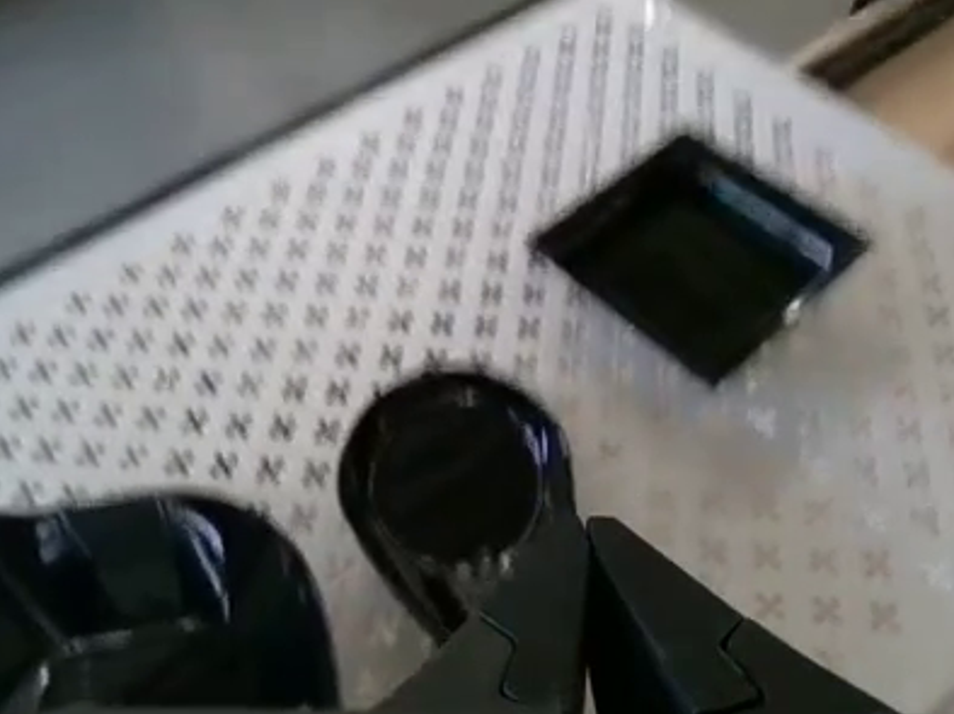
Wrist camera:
If the robot picked up the larger glossy black dish @ column 83, row 623, would it need to carry it left or right to reach the square glossy black dish @ column 705, row 243? Format: JSON
=> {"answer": "right"}
In the robot's view, is the square glossy black dish @ column 705, row 243 narrower than 4 inches? Format: JSON
=> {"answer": true}
right or left: where does the larger glossy black dish @ column 83, row 623 have to go to get to the small round glossy black dish @ column 446, row 473? Format: JSON
=> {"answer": "right"}
If the small round glossy black dish @ column 446, row 473 were slid to the larger glossy black dish @ column 83, row 623, which way would it move in the image, down or up? Format: JSON
=> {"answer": "down"}
Down or up in the picture: which way must the larger glossy black dish @ column 83, row 623 go to end up at the square glossy black dish @ column 705, row 243? Format: JSON
=> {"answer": "up"}
